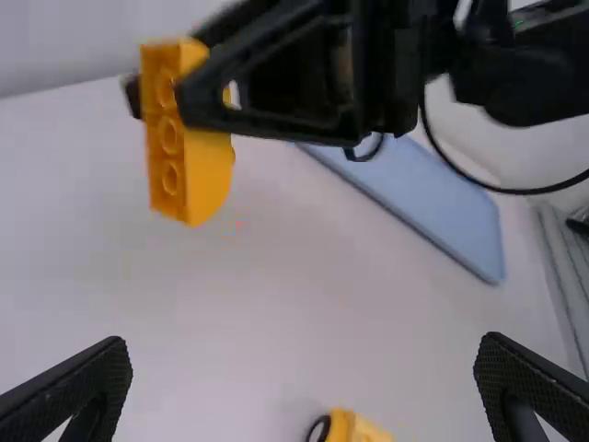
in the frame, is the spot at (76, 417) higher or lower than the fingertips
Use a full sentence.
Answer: In the frame, the spot at (76, 417) appears lower than the fingertips.
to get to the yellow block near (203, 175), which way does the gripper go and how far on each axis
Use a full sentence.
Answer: Measured from the fingertips in the gripper frame, the yellow block near (203, 175) lies 3.8 centimetres to the left, 2.9 centimetres up and 6.0 centimetres forward.
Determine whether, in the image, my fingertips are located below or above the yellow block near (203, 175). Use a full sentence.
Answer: The fingertips appear below the yellow block near (203, 175) in the image.
